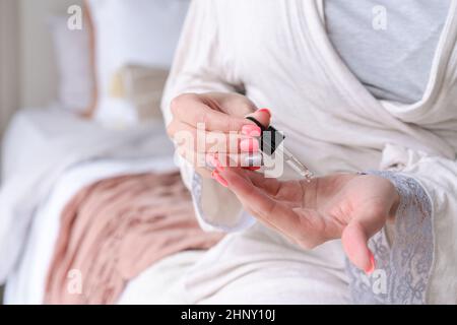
<question>Set the gripper width for the black dropper cap: how wide is it? (Unit: millimeters) Tell me briefly.</question>
<answer>roughly 20 mm</answer>
<question>The length of the black dropper cap is what? (Unit: millimeters) Answer in a sentence.</question>
<answer>It measures roughly 38 mm.</answer>
<question>How much distance separates the camera from the black dropper cap? (Unit: millimeters) Tell me briefly.</question>
<answer>Looks like 923 mm.</answer>
